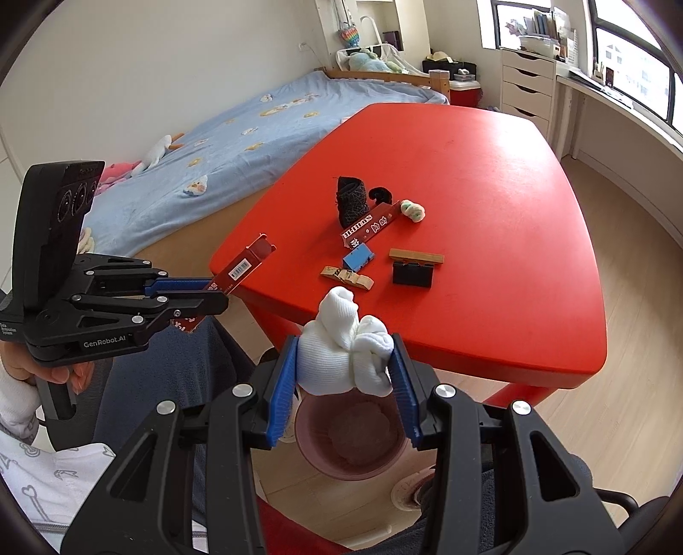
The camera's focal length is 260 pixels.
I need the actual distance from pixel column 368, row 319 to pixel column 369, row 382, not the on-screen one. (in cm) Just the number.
2.9
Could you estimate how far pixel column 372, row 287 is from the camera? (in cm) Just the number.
26.5
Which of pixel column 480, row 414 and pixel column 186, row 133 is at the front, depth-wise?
pixel column 480, row 414
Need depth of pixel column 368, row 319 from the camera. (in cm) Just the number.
11.8
